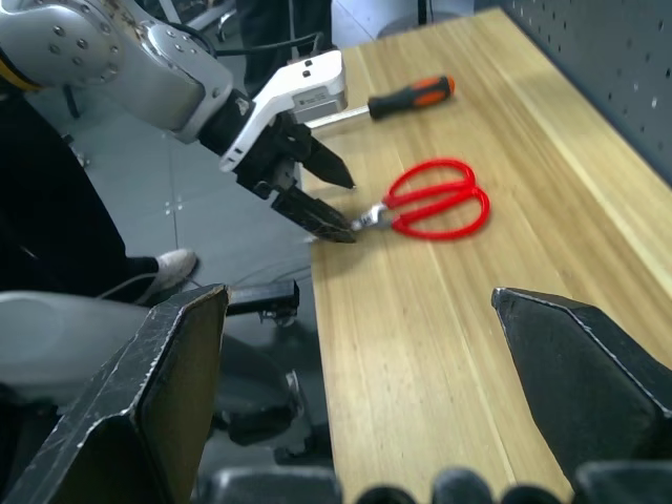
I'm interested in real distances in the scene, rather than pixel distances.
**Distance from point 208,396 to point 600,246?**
301 mm

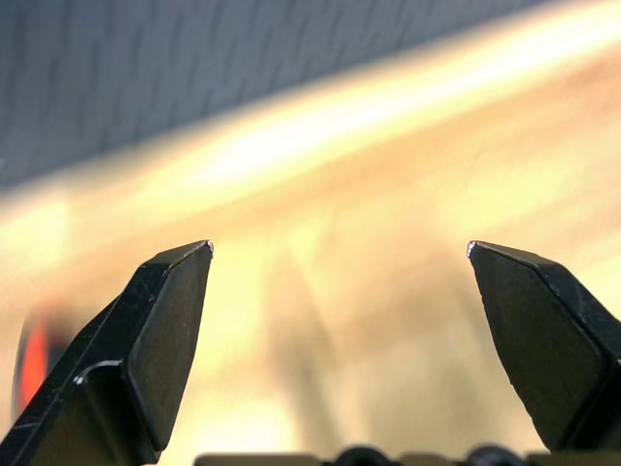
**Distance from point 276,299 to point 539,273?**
127 mm

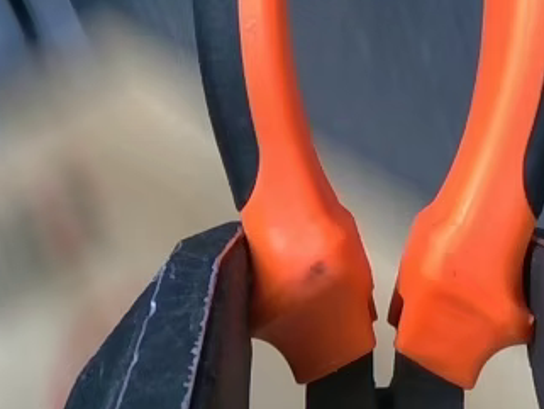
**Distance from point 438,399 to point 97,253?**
344 mm

